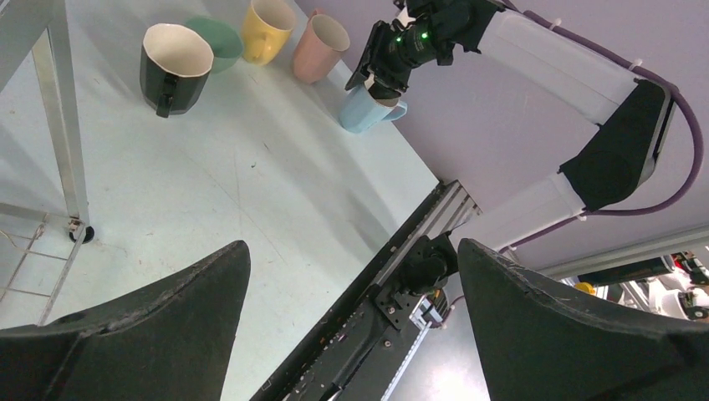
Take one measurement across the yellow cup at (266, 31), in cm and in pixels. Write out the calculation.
Real span ≈ 7.7 cm
Edges: (243, 22), (286, 39)
Apparent span = √((286 - 243)² + (39 - 22)²) = 46 px
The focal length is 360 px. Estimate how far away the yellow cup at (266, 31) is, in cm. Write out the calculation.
Distance from the camera = focal length · real span / apparent span = 360 · 7.7 / 46 = 60.3 cm
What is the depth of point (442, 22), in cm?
45.9
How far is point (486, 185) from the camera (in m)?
0.834
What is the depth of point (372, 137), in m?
0.770
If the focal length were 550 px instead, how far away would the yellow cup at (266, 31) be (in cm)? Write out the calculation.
Distance from the camera = focal length · real span / apparent span = 550 · 7.7 / 46 = 92.1 cm
